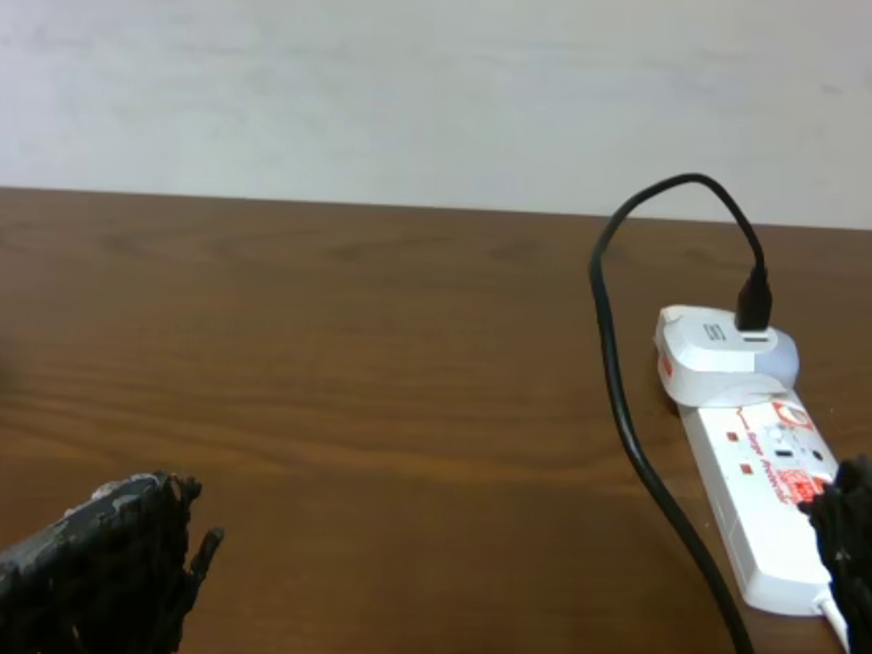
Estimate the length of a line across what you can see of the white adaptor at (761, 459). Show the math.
Actual span: about 15.6 cm
Opposite edges: (708, 308), (817, 615)
Span in the image = sqrt((817 - 708)^2 + (615 - 308)^2) = 326 px
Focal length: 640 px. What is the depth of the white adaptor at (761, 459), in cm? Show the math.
Depth = focal length * actual span / span in the image = 640 * 15.6 / 326 = 30.6 cm
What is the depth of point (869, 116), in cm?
57.1
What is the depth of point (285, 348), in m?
0.417
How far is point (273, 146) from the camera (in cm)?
59.9
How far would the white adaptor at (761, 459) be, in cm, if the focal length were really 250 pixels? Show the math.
Depth = focal length * actual span / span in the image = 250 * 15.6 / 326 = 12.0 cm
